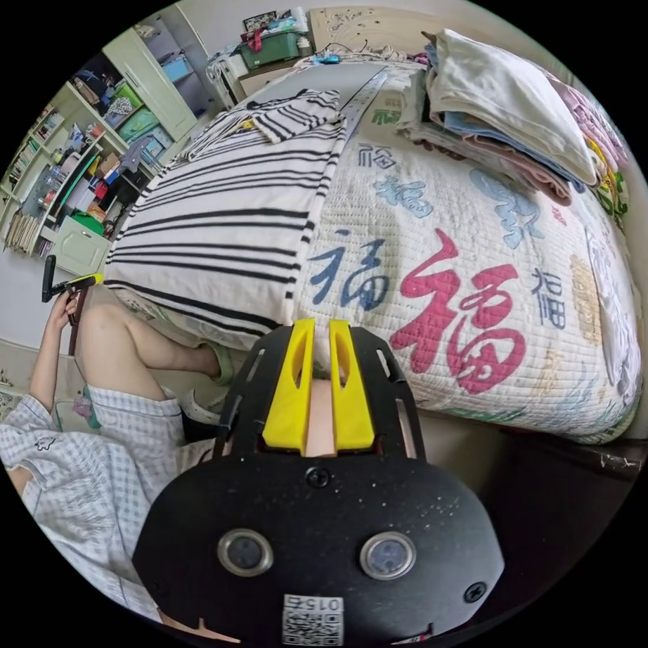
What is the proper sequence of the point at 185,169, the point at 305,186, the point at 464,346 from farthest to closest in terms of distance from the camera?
the point at 185,169, the point at 305,186, the point at 464,346

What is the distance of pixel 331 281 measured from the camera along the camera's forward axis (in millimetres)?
273

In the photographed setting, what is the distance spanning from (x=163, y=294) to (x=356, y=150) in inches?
20.51

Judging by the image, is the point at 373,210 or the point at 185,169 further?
the point at 185,169

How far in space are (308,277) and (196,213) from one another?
1.018 ft

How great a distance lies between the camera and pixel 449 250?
0.841 ft

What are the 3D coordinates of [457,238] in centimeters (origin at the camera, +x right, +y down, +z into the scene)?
(21.4, -13.6, 25.8)

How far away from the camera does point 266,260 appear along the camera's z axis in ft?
0.924

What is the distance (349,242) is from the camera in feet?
0.918

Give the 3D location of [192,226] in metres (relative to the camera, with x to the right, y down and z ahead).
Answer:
(-0.274, -0.203, 0.327)

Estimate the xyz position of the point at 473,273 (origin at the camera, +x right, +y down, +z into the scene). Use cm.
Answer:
(22.7, -7.6, 24.5)

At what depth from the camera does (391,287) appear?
25.7cm

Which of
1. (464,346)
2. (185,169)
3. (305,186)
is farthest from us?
(185,169)

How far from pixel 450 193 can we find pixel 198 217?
1.643 feet

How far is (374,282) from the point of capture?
0.860ft

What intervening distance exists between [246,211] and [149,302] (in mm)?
385

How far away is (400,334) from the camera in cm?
24.8

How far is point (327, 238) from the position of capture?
0.938ft

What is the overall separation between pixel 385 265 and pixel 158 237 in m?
0.505

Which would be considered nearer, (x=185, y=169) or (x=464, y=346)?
(x=464, y=346)

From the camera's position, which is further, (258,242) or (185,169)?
(185,169)

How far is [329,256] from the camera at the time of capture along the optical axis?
279mm

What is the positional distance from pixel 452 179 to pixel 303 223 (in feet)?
1.028
